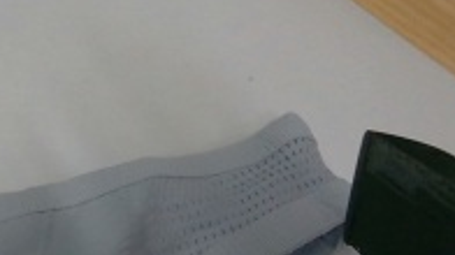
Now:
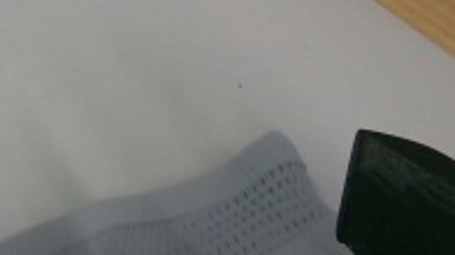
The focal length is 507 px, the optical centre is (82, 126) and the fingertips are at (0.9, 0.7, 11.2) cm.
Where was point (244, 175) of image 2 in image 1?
[264, 146]
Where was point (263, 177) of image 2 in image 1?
[280, 147]
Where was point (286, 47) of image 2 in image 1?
[294, 48]
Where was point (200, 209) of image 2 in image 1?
[225, 172]
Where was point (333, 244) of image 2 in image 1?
[337, 200]
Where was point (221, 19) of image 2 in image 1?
[235, 23]
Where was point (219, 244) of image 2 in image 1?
[242, 197]
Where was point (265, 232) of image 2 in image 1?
[281, 189]
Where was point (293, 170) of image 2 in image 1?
[306, 143]
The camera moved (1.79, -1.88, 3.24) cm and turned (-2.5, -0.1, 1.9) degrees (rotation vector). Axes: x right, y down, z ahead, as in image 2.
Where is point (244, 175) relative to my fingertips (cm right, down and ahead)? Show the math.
Same point in image 1: (264, 146)
Lens distortion: small
With the camera's turn undone = (264, 146) rotated by (2.5, 0.1, -1.9) degrees = (265, 118)
Shift in y = 118 − 175 = -57 px
Pixels from centre = 118 − 126 = -8 px
Depth = (focal length × move down − pixels from centre × move ahead) ÷ shift = (507 × (-1.88) − (-8) × 3.24) ÷ (-57) = (-953.16 − (-25.92)) ÷ (-57) = -927.24 ÷ (-57) = 16.3 cm
Right of the camera = (x − centre x) × depth ÷ focal length = (244 − 82) × 16.3 ÷ 507 = 5.2 cm
Down from the camera = (y − centre y) × depth ÷ focal length = (175 − 126) × 16.3 ÷ 507 = 1.6 cm
Offset = (right, down, depth) − fingertips = (5.2, 1.6, 16.3) − (0.9, 0.7, 11.2) = (4.3, 0.9, 5.1) cm
If I closed now, would that point be between the fingertips? no
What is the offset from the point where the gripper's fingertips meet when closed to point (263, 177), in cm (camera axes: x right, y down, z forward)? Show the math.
Same point in image 1: (280, 147)
Lens distortion: small
With the camera's turn undone = (280, 147) rotated by (2.5, 0.1, -1.9) degrees = (281, 118)
Shift in y = 118 − 177 = -59 px
Pixels from centre = 118 − 126 = -8 px
Depth = (focal length × move down − pixels from centre × move ahead) ÷ shift = (507 × (-1.88) − (-8) × 3.24) ÷ (-59) = (-953.16 − (-25.92)) ÷ (-59) = -927.24 ÷ (-59) = 15.7 cm
Right of the camera = (x − centre x) × depth ÷ focal length = (263 − 82) × 15.7 ÷ 507 = 5.6 cm
Down from the camera = (y − centre y) × depth ÷ focal length = (177 − 126) × 15.7 ÷ 507 = 1.6 cm
Offset = (right, down, depth) − fingertips = (5.6, 1.6, 15.7) − (0.9, 0.7, 11.2) = (4.7, 0.9, 4.5) cm
If I closed now, would that point be between the fingertips? no
